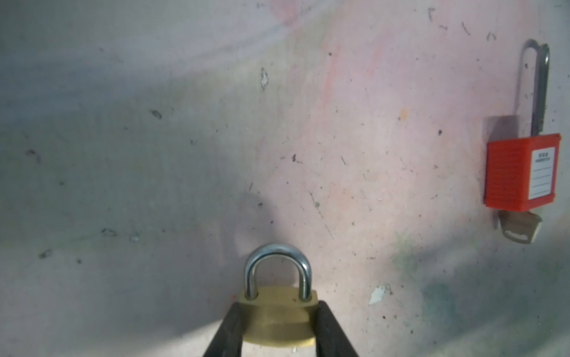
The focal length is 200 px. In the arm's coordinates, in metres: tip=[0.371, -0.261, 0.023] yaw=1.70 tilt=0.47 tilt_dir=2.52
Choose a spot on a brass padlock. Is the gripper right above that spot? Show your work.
Brass padlock: at (280, 309)
Spot straight below the gripper: (275, 311)
Offset right in the picture ≈ -0.001 m
Offset up in the picture ≈ 0.006 m
Picture right, in the arm's axes = (cos(yaw), sin(yaw)) = (cos(1.70), sin(1.70)) = (-0.129, 0.992)
Picture up, in the arm's axes = (-sin(yaw), cos(yaw)) = (-0.992, -0.129)
Move = offset right * picture right + offset up * picture up = -0.001 * (-0.129, 0.992) + 0.006 * (-0.992, -0.129) = (-0.006, -0.002) m
New position = tip + move = (0.371, -0.261) + (-0.006, -0.002) = (0.365, -0.263) m
Distance to move = sqrt((-0.006)^2 + (-0.002)^2) = 0.006 m
Lined up (within 0.02 m)? 0.006 < 0.02, so yes
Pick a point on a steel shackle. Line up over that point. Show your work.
Steel shackle: at (295, 255)
Spot straight below the gripper: (275, 311)
Offset right in the picture ≈ 0.006 m
Offset up in the picture ≈ 0.028 m
Picture right, in the arm's axes = (cos(yaw), sin(yaw)) = (cos(1.70), sin(1.70)) = (-0.129, 0.992)
Picture up, in the arm's axes = (-sin(yaw), cos(yaw)) = (-0.992, -0.129)
Move = offset right * picture right + offset up * picture up = 0.006 * (-0.129, 0.992) + 0.028 * (-0.992, -0.129) = (-0.029, 0.002) m
New position = tip + move = (0.371, -0.261) + (-0.029, 0.002) = (0.342, -0.259) m
Distance to move = sqrt((-0.029)^2 + 0.002^2) = 0.029 m
Lined up before the move (within 0.02 m)? 0.029 >= 0.02, so no
